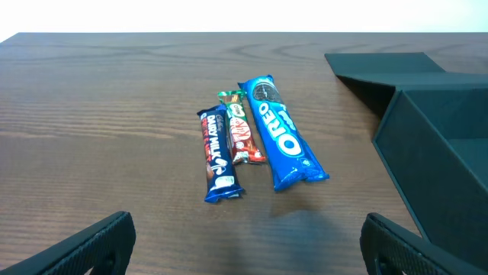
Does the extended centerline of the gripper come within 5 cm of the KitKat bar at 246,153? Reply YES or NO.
NO
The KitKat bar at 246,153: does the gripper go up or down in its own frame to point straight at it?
down
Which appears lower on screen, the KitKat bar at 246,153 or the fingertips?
the fingertips
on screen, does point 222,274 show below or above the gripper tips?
below
